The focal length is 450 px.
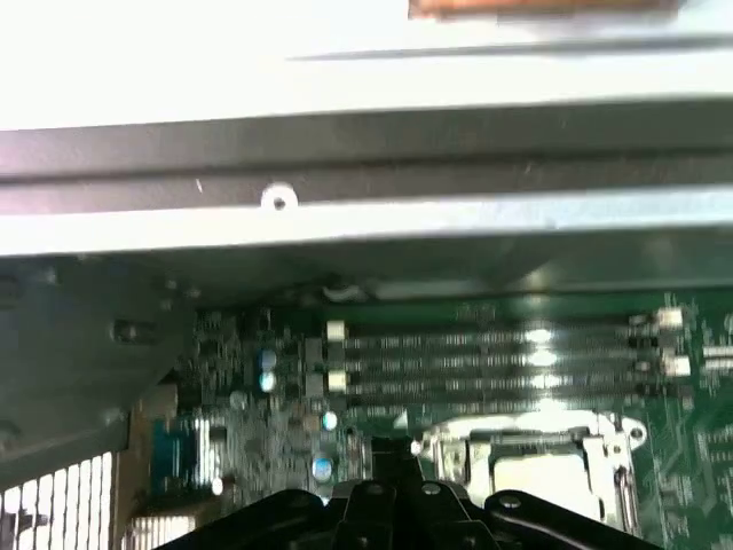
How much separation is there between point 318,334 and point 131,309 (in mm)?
93

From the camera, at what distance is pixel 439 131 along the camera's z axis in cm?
6.2

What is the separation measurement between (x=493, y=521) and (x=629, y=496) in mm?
124

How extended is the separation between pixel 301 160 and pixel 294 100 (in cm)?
20.6

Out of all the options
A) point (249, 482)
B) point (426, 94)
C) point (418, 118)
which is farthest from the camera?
point (426, 94)

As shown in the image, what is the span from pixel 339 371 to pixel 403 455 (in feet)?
0.20

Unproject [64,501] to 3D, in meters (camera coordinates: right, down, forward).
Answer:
(-0.093, 0.068, 0.138)

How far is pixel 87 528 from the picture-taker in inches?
5.83

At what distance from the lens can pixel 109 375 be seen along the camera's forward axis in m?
0.13

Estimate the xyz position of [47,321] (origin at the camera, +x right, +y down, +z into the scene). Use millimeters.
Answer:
(-71, 9, 99)

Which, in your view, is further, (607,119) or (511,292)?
(511,292)

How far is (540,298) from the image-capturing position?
207 millimetres

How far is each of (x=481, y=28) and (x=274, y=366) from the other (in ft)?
0.71

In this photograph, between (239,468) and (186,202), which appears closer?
(186,202)

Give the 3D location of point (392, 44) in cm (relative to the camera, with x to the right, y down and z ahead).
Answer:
(1.4, -13.4, 25.5)

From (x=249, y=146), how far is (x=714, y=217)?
0.214 feet

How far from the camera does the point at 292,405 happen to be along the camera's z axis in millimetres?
202

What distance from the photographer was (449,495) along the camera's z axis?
0.11 metres

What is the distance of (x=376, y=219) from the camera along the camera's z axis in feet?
0.20

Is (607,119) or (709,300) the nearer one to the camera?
(607,119)

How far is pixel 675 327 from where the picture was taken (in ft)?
0.62

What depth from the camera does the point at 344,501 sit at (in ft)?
0.35

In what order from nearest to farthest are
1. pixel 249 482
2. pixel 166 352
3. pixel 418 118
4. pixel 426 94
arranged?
pixel 418 118 < pixel 166 352 < pixel 249 482 < pixel 426 94
